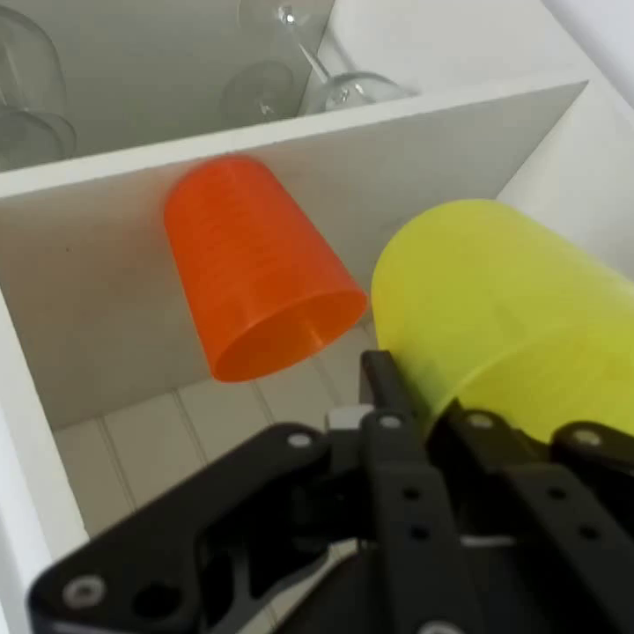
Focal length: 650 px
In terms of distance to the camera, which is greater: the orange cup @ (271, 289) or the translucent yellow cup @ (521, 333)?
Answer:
The orange cup
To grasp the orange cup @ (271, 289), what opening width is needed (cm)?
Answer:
Roughly 6.3 centimetres
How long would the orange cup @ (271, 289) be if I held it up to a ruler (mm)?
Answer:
Roughly 96 millimetres
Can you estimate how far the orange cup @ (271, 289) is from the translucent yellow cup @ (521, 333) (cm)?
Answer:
Roughly 12.7 centimetres
